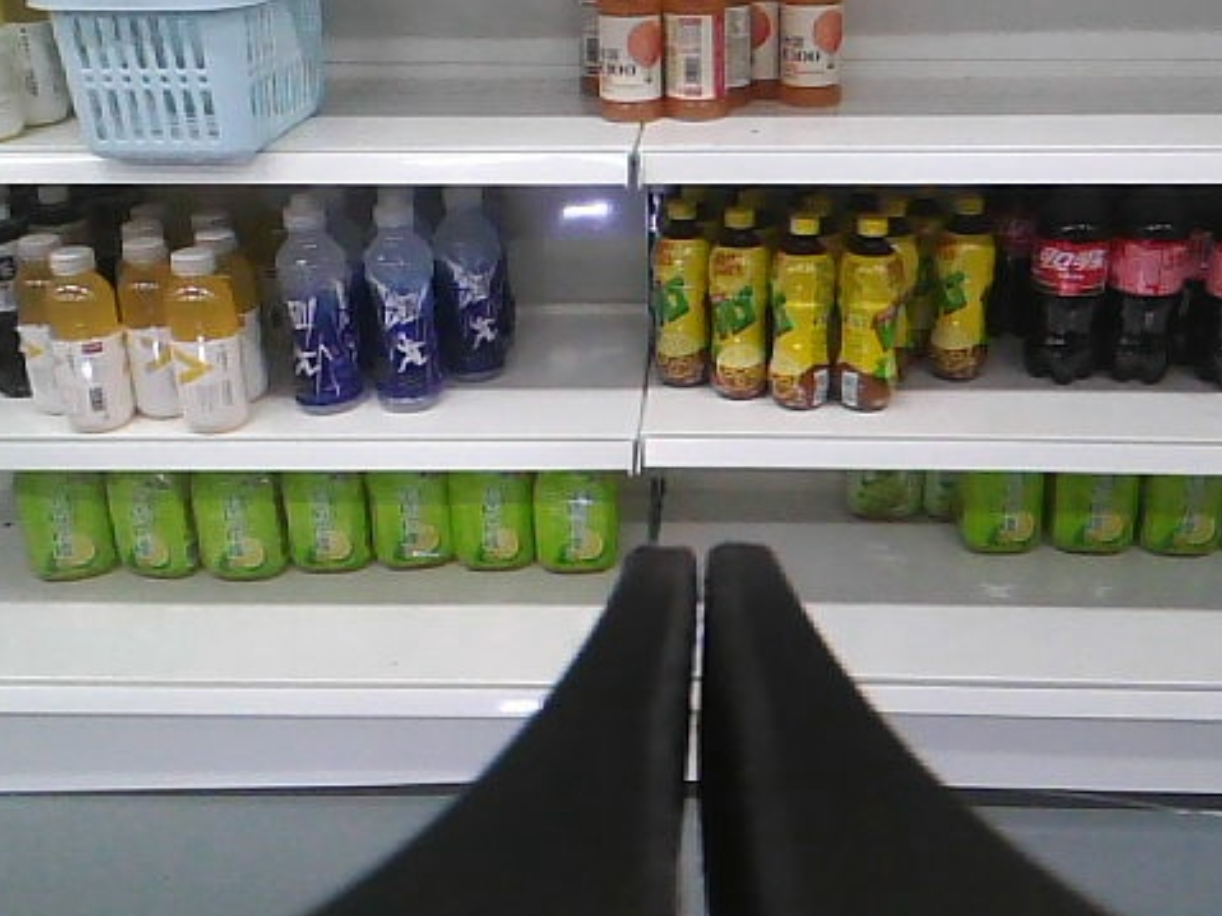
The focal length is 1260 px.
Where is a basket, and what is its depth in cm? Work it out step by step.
Location: (190, 42)
Opposite edges: (58, 42), (320, 50)
Apparent size = √((320 - 58)² + (50 - 42)²) = 262 px
Real size ≈ 23.5 cm
Depth = focal length · real size / apparent size = 1260 · 23.5 / 262 = 113.0 cm
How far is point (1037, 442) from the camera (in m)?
1.214
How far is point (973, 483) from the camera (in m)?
1.437
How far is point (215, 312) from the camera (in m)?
1.214
